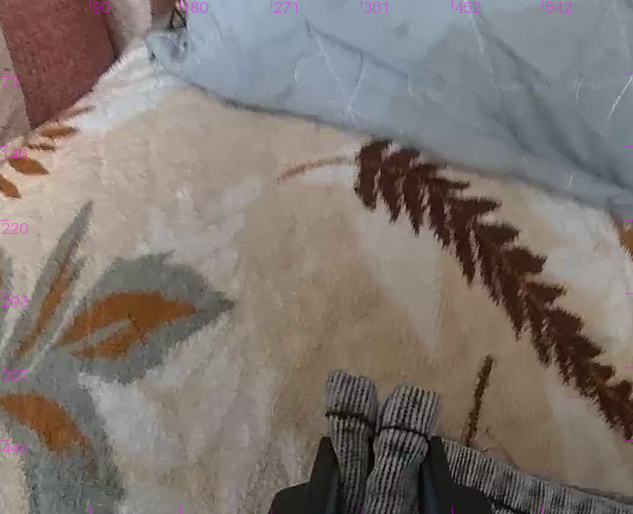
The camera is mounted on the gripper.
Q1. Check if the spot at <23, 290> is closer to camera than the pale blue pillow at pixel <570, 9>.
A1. yep

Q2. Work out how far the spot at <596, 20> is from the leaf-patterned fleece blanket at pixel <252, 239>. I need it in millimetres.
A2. 203 mm

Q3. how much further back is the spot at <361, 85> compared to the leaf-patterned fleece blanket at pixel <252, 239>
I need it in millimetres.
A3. 66 mm

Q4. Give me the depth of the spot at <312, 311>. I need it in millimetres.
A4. 158 mm

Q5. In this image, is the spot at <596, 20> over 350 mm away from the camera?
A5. nope

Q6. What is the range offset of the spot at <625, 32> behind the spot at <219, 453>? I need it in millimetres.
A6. 52 mm

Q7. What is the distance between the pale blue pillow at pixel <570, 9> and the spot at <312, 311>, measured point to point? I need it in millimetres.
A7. 200 mm

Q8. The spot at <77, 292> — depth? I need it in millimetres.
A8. 157 mm

